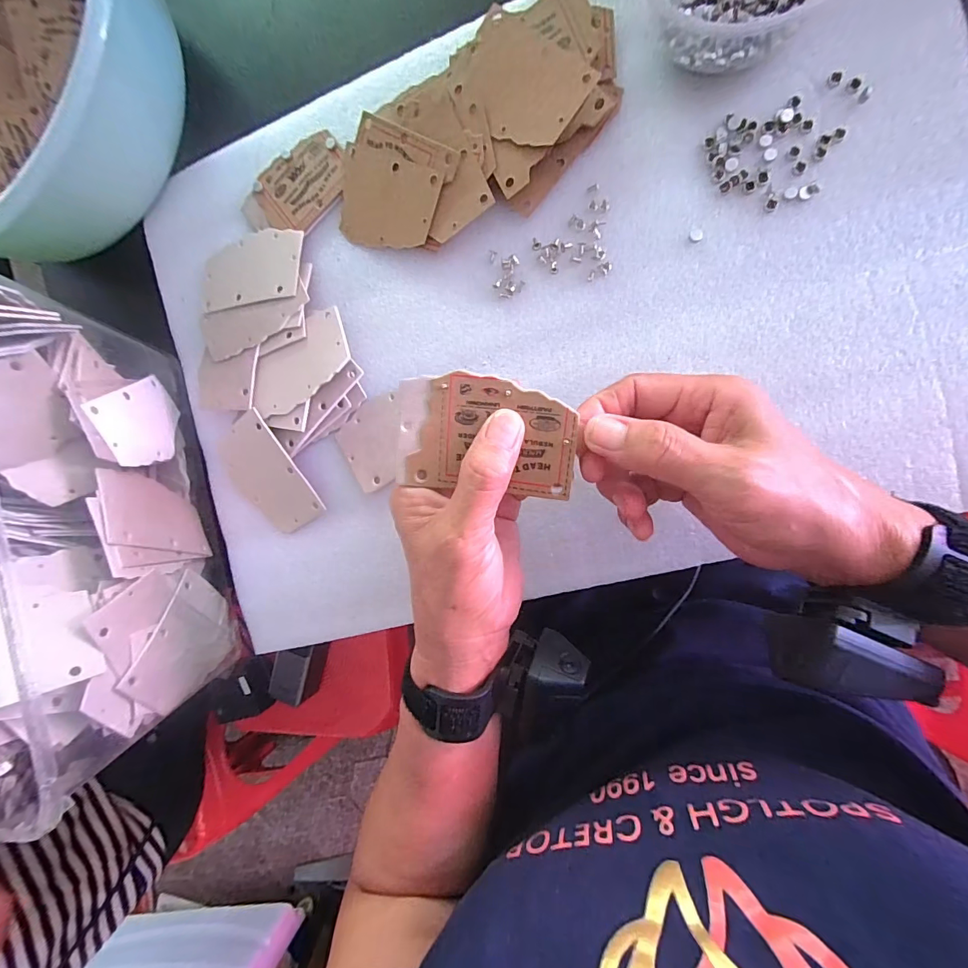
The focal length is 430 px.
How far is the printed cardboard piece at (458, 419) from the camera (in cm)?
20.2
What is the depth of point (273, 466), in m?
0.307
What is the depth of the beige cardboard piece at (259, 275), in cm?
30.8
